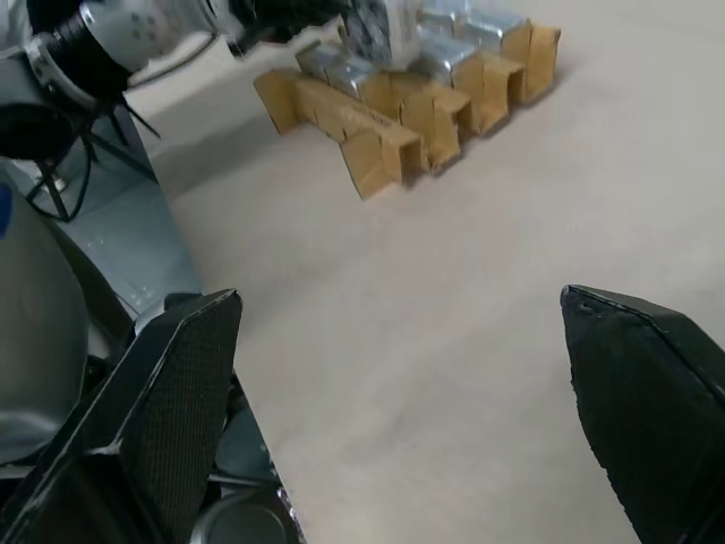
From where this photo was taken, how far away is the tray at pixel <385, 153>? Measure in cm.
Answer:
29 cm.
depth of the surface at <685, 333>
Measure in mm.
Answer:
68 mm.
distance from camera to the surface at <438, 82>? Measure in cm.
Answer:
30 cm.
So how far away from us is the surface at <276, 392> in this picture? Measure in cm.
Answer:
24 cm.
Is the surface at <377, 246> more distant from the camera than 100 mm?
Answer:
Yes.
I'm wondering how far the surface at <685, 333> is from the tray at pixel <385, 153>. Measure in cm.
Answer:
24 cm.
